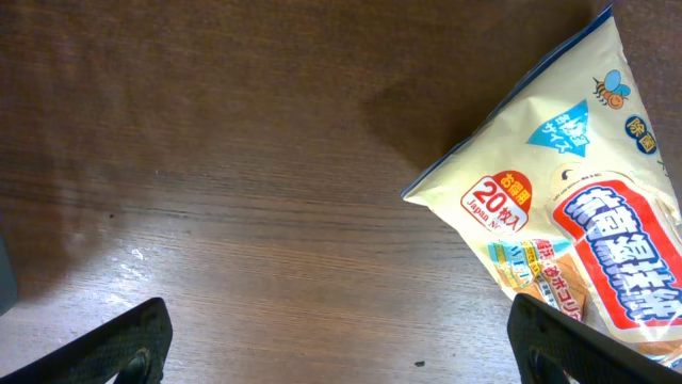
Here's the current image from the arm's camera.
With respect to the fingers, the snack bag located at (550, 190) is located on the right.
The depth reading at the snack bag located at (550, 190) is 17.1 centimetres.
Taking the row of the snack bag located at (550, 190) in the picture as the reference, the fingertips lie below it.
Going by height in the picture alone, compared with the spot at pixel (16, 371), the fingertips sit higher.
